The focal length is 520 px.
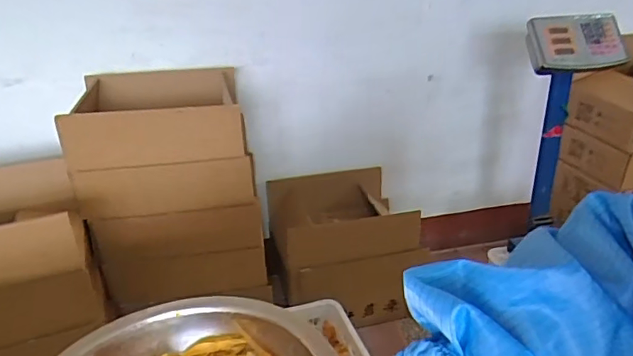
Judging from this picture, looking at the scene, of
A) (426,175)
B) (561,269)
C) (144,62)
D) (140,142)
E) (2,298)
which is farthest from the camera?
(426,175)

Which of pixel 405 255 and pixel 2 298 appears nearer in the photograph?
pixel 2 298

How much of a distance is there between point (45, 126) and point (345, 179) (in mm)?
966

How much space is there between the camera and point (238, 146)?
4.110 ft

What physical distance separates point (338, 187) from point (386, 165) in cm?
21.1

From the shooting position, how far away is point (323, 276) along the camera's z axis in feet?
5.05

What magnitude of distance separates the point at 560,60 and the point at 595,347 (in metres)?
1.12

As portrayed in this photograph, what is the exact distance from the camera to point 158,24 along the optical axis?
4.521ft

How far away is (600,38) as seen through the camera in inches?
50.34

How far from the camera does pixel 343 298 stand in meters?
1.60

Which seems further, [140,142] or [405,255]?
[405,255]

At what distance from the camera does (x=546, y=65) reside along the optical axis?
49.74 inches

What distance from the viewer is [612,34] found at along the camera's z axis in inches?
50.53

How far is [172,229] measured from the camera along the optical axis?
132.1 centimetres

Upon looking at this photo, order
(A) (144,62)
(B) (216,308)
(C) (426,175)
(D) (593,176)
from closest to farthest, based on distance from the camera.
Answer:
(B) (216,308) → (A) (144,62) → (D) (593,176) → (C) (426,175)

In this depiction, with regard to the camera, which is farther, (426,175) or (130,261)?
(426,175)

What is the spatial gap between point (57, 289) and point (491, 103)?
147.6cm

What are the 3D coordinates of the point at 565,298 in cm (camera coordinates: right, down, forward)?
(14.7, 7.1, 30.4)

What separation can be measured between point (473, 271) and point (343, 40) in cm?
130.5

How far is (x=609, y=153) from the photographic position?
5.350ft

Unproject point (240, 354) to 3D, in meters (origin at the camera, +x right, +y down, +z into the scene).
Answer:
(-0.081, 0.189, 0.555)

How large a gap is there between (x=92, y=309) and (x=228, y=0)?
0.81m

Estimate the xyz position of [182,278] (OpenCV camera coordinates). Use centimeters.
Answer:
(-35.6, 26.6, 138.1)
